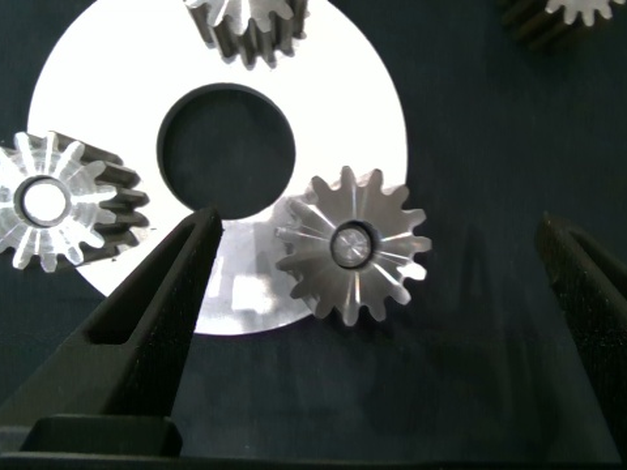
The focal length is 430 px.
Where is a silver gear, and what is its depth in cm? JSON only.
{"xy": [353, 243], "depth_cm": 13.4}
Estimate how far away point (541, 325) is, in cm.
19.4
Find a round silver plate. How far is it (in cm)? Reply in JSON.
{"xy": [129, 60], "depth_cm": 15.3}
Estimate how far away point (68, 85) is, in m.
0.150
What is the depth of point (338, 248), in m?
0.133
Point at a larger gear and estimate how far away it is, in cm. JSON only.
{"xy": [248, 26], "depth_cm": 14.2}
